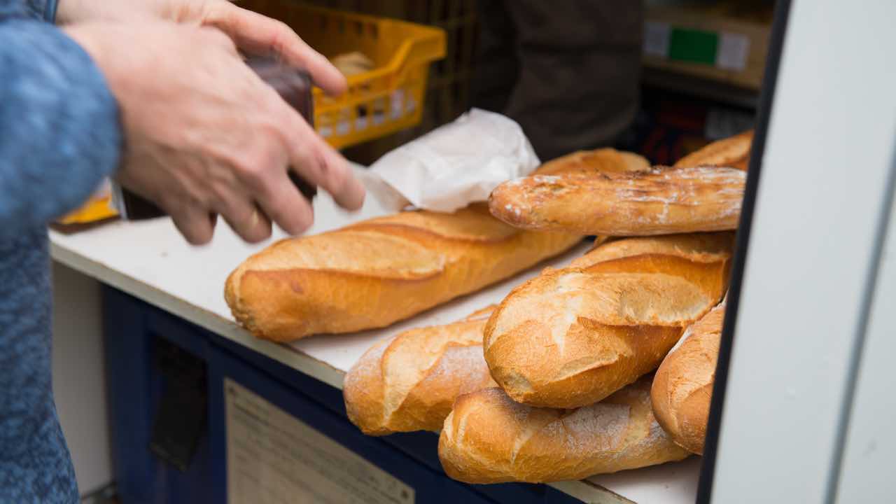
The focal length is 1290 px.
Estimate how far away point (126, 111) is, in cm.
61.1
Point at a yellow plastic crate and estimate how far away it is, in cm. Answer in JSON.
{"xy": [367, 89], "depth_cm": 119.4}
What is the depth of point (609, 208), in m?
0.889
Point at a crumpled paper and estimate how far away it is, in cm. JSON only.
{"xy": [454, 164], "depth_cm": 101.6}
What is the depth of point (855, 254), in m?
0.642
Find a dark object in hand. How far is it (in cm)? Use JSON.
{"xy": [290, 94], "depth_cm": 71.8}
